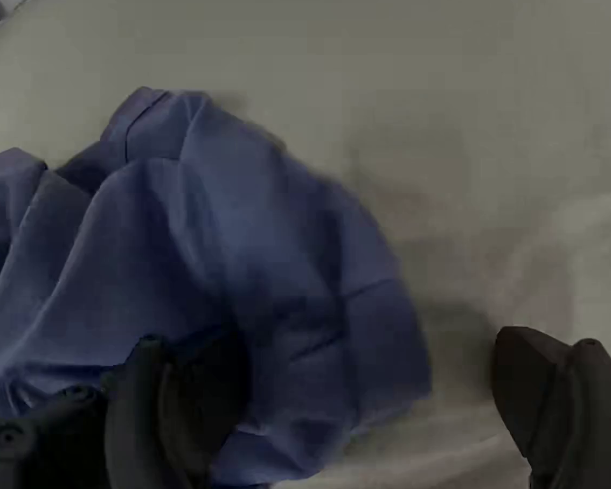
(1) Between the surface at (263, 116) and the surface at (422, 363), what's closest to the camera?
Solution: The surface at (422, 363).
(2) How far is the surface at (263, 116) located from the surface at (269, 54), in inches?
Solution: 1.7in.
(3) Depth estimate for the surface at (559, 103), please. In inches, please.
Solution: 3.9in.
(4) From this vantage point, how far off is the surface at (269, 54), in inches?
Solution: 5.6in.
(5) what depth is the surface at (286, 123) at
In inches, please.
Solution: 4.9in.
